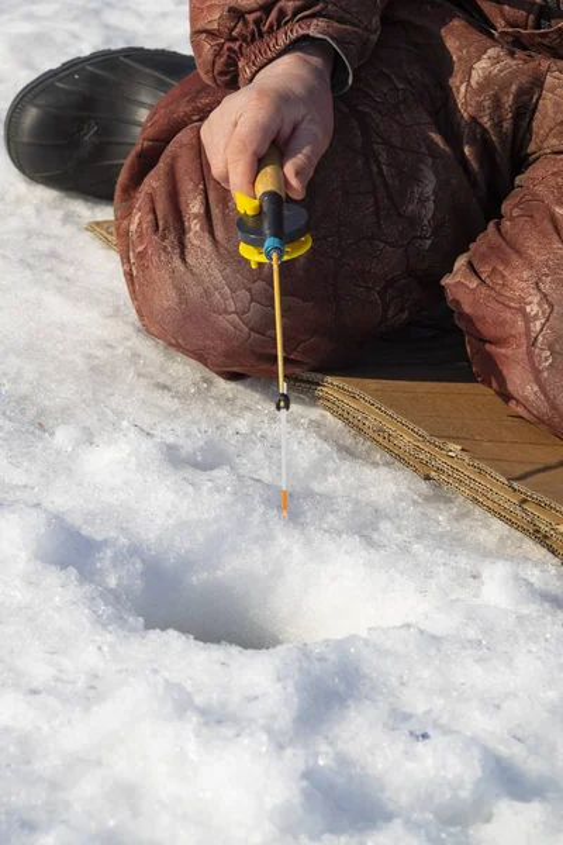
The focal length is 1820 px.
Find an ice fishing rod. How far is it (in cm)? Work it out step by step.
Location: (273, 248)
Edges: (270, 147), (285, 516)
Size in the image = √((285 - 270)² + (516 - 147)²) = 369 px
Physical size ≈ 27.0 cm
Distance from the camera = focal length × physical size / size in the image = 1820 × 27.0 / 369 = 133.2 cm
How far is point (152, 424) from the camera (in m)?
1.526
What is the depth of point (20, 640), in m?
1.235
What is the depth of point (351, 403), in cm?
153.7
